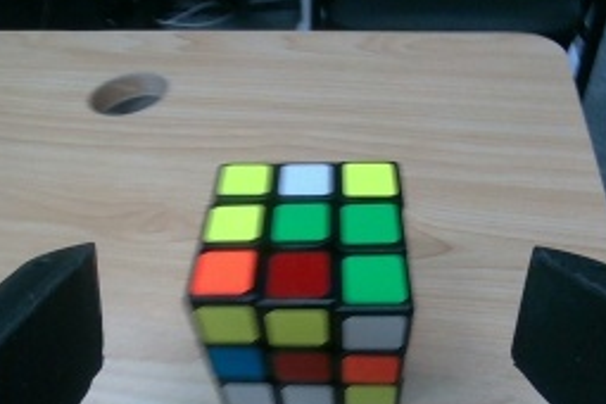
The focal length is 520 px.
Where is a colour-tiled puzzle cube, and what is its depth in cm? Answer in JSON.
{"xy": [300, 295], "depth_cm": 12.6}
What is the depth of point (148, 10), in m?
1.830
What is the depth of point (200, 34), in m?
0.360
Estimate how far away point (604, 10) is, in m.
0.765
